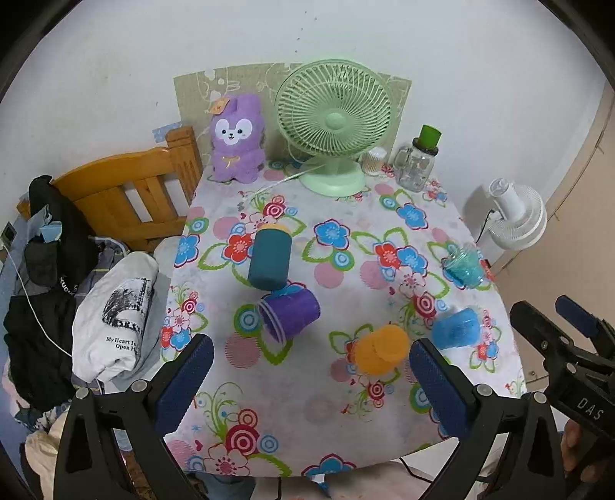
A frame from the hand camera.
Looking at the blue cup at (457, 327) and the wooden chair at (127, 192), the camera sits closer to the blue cup.
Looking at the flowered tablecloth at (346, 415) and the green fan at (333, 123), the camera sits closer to the flowered tablecloth.
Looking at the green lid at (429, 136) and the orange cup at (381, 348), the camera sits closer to the orange cup.
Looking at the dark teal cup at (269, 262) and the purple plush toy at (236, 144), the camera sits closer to the dark teal cup.
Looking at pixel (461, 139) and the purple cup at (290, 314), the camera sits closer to the purple cup at (290, 314).
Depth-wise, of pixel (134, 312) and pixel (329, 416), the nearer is pixel (329, 416).
